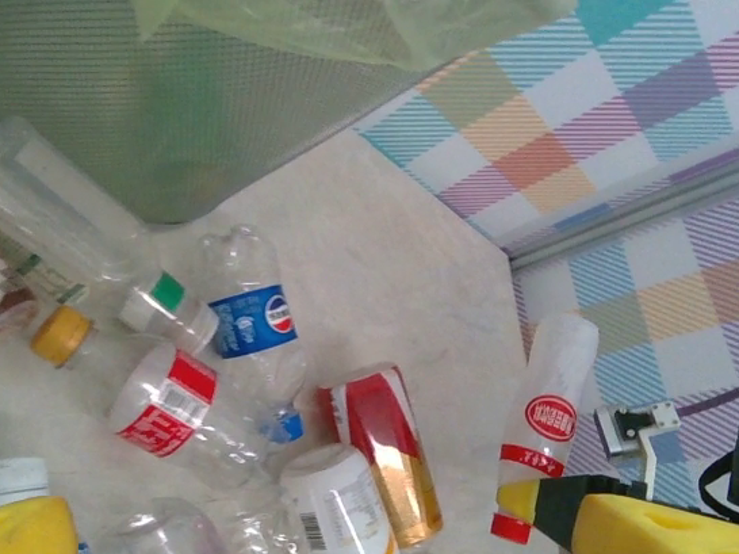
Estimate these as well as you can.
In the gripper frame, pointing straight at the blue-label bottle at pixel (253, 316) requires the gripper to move down.
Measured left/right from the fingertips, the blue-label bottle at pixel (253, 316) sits 0.04 meters left.
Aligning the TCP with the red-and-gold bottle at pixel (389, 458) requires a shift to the right.
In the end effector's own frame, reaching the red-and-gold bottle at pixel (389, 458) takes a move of 0.05 meters right, 0.20 meters down and 0.25 meters forward.
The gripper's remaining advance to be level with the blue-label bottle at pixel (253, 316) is 0.26 meters.
